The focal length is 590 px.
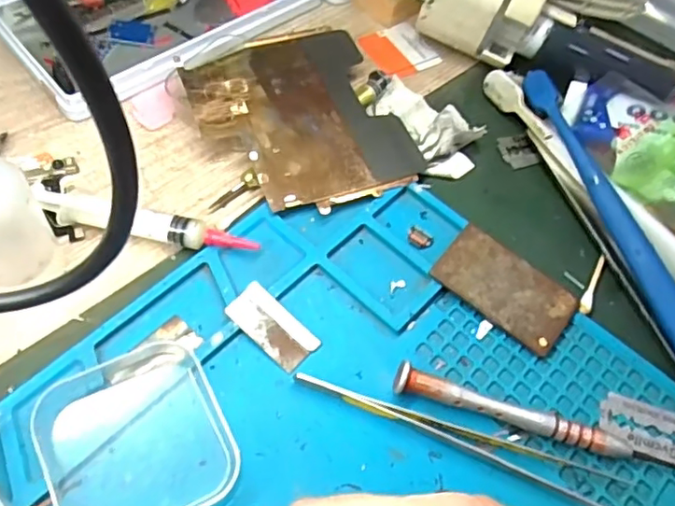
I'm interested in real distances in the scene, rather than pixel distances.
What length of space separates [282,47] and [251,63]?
0.073 feet

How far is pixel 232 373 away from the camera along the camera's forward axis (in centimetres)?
24.1

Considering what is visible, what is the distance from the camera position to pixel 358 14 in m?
0.379

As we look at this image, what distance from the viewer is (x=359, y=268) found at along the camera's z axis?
275 millimetres

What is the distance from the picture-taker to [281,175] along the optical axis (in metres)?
0.286

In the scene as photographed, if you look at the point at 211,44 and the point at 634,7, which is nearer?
the point at 211,44

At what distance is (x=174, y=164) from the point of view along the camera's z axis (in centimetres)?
30.2

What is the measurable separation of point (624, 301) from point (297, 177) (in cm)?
16.3

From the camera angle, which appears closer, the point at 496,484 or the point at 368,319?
the point at 496,484

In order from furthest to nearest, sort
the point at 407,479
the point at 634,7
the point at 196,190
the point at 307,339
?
1. the point at 634,7
2. the point at 196,190
3. the point at 307,339
4. the point at 407,479

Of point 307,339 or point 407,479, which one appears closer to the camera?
point 407,479

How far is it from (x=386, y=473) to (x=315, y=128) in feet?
0.558

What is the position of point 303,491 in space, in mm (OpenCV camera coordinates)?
(-13, 89, 221)

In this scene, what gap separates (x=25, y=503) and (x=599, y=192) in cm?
28.1

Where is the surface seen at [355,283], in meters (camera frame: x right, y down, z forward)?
(0.008, 0.014, 0.270)

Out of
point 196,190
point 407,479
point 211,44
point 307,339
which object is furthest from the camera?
point 211,44

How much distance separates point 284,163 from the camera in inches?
11.44

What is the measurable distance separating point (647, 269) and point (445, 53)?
0.173 meters

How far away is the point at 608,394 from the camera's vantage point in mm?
255

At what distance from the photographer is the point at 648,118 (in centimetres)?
31.6

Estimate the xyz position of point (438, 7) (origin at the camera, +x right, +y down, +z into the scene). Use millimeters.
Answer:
(56, -137, 333)

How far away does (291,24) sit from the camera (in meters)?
0.366
